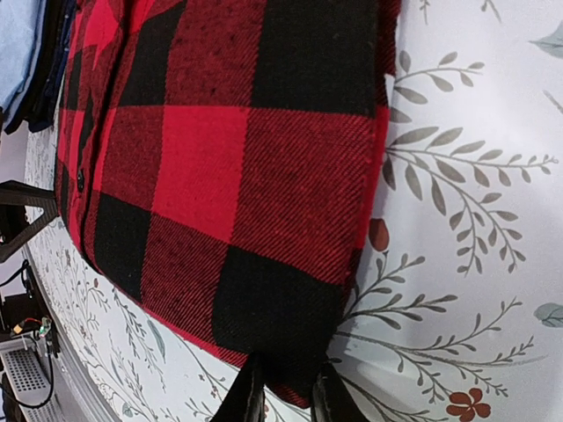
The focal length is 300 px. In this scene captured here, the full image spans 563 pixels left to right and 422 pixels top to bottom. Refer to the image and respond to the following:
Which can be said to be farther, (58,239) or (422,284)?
(58,239)

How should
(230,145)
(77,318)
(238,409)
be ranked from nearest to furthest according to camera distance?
1. (238,409)
2. (230,145)
3. (77,318)

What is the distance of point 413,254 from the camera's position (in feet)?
0.251

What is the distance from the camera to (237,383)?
71 mm

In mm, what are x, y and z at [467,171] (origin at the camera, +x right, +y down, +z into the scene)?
(48, -10, 67)

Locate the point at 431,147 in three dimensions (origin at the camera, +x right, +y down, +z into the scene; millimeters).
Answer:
(40, -17, 72)

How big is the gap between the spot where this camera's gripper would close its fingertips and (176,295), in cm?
4.5

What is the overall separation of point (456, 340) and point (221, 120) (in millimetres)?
91

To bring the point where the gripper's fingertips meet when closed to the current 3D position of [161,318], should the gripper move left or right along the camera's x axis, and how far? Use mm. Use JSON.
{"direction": "left", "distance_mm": 50}

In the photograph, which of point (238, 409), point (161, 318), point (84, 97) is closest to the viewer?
point (238, 409)

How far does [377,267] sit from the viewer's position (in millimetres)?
82

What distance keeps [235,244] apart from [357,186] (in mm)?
40

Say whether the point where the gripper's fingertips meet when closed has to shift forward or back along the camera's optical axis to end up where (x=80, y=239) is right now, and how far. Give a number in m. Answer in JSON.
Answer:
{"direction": "forward", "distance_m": 0.037}

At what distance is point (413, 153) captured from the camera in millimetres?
75

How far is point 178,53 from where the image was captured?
86 millimetres

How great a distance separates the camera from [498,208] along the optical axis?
63mm

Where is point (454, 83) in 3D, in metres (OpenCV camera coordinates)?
(0.046, -0.034, 0.067)

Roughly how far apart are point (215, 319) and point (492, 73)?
0.111m

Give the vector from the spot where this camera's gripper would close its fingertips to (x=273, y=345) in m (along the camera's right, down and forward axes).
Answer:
(-0.004, -0.012, -0.011)

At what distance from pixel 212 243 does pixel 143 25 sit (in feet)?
0.326

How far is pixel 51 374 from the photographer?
1.254 ft

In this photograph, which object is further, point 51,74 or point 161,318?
point 51,74

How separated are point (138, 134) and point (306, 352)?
0.320ft

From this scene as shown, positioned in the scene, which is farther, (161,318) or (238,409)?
(161,318)

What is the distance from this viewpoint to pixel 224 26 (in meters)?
0.074

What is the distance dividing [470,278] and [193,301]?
0.086 m

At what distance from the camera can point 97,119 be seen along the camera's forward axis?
0.394 feet
